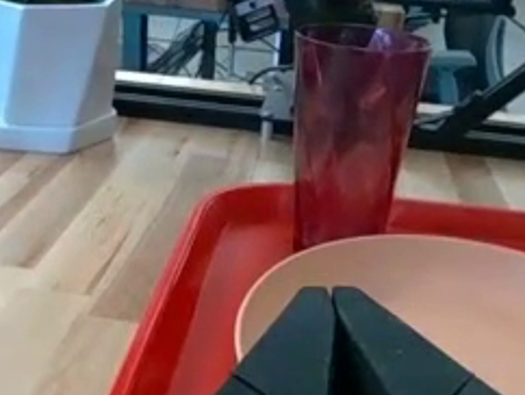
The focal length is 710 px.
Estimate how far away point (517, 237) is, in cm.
56.8
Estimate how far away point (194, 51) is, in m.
2.556
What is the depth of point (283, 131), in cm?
76.1
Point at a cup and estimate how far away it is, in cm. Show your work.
Position in the image: (361, 61)
Opposite edges: (293, 136), (406, 138)
Size in the image = √((406 − 293)² + (138 − 136)²) = 113 px
Physical size ≈ 7.5 cm
Distance = focal length × physical size / size in the image = 710 × 7.5 / 113 = 47.1 cm
